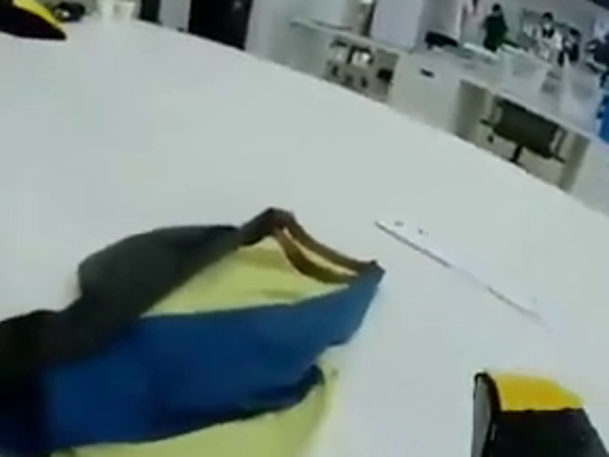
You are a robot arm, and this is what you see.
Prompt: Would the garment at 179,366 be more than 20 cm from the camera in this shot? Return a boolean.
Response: True

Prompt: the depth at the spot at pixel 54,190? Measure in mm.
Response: 497 mm.

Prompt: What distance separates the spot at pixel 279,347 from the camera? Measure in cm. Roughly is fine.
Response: 36 cm.

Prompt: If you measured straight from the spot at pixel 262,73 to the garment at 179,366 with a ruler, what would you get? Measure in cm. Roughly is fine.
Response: 103 cm.

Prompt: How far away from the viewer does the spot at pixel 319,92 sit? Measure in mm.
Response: 1147 mm.

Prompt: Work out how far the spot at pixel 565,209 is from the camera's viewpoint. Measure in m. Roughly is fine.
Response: 0.89 m.

